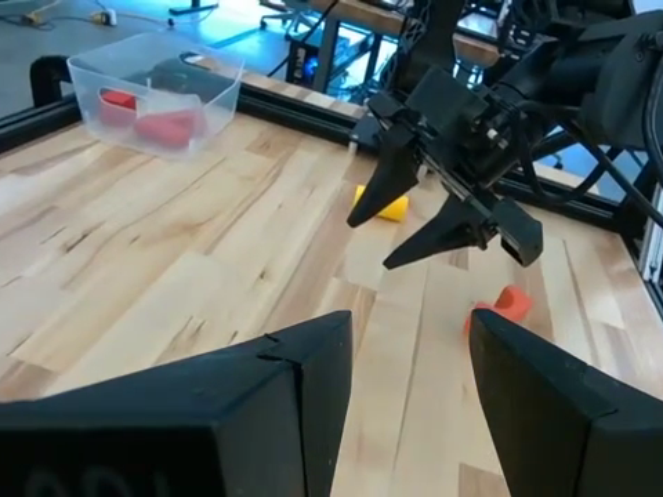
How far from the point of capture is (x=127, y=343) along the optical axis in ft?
1.07

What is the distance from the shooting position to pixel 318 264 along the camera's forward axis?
43.6cm

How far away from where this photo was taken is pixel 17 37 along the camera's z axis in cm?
288.6

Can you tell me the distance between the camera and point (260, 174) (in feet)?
1.81

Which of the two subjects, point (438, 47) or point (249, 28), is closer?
point (438, 47)

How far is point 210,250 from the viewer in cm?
42.2

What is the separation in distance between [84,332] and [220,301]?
96 millimetres

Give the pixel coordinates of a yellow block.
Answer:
(395,207)

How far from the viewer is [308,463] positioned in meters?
0.07

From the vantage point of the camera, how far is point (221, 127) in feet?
2.02

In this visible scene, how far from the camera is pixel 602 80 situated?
0.25m

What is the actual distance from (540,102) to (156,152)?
1.375 ft

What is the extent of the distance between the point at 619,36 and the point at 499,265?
0.28 metres

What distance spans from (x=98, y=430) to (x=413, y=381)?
329mm

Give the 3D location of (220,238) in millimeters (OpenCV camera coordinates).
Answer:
(-106, -10, 440)

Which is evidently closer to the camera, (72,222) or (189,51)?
(72,222)

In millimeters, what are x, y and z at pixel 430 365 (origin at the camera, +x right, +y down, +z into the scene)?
(81, 96, 360)

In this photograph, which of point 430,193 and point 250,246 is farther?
point 430,193
